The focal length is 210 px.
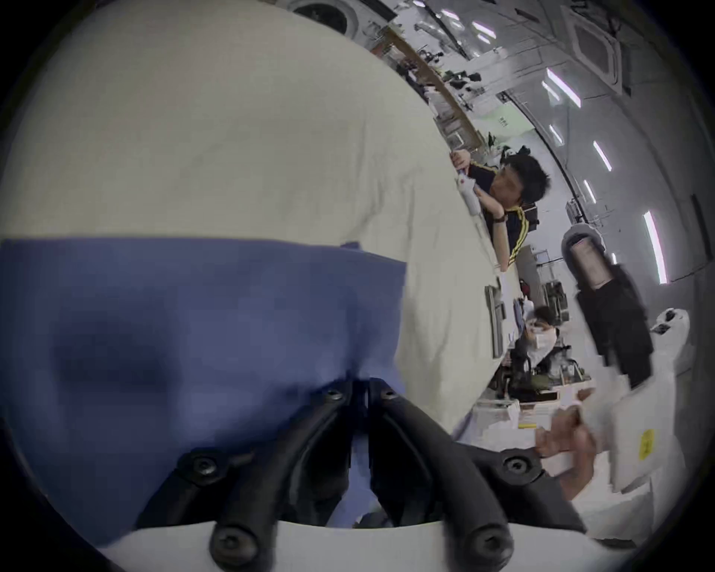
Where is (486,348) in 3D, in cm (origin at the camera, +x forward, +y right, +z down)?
(35.1, 24.9, 11.9)

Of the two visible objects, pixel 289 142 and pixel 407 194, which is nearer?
pixel 289 142

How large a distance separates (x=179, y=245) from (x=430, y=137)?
0.64 meters

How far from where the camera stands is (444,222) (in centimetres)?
32.5

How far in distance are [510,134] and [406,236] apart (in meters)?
5.28

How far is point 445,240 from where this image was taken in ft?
1.00

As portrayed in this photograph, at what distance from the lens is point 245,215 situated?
4.21 inches

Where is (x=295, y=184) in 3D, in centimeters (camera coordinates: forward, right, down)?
(13.7, -4.5, -7.3)

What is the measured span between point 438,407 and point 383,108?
48.8cm

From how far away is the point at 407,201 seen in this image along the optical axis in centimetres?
24.7

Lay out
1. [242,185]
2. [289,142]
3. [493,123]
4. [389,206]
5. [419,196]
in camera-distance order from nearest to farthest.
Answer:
[242,185]
[289,142]
[389,206]
[419,196]
[493,123]

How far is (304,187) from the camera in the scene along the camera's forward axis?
14.2 cm

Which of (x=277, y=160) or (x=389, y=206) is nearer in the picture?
(x=277, y=160)

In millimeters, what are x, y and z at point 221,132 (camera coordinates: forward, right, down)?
(100, -94, -106)

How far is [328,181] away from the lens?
6.30 inches

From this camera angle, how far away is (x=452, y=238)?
0.33m

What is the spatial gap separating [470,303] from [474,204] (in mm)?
334

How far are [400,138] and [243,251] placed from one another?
0.34 metres

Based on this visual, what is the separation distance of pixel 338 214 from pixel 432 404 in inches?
8.25

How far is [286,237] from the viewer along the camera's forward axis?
4.88 inches

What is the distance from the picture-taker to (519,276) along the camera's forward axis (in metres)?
2.70

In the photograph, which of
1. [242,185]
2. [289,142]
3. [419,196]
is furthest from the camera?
[419,196]

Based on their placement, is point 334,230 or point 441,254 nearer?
point 334,230
